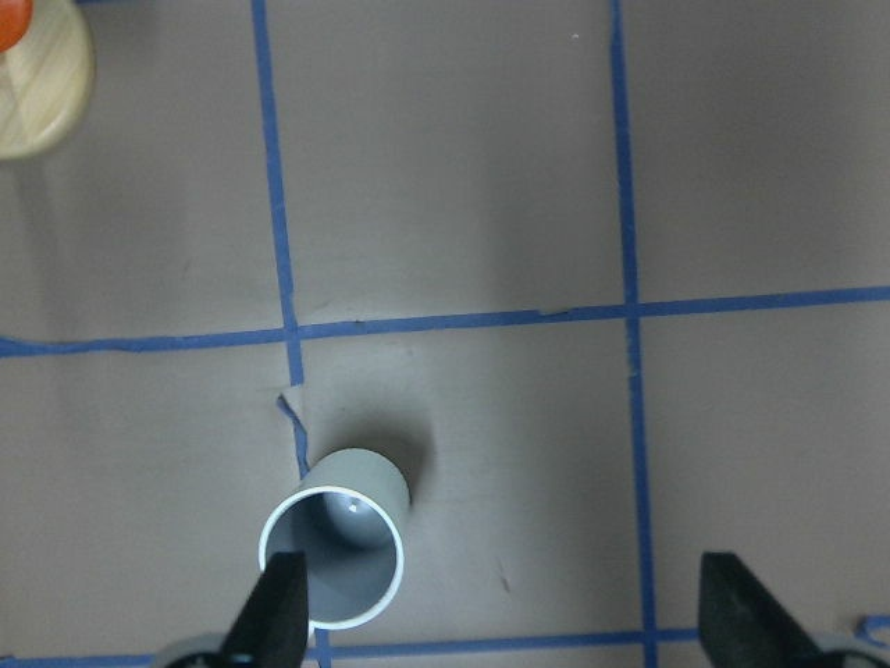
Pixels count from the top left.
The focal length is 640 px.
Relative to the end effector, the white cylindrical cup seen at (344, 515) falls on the left.
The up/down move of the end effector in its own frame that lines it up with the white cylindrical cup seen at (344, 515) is 104 millimetres down.
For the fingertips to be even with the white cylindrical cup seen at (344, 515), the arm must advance 291 millimetres.
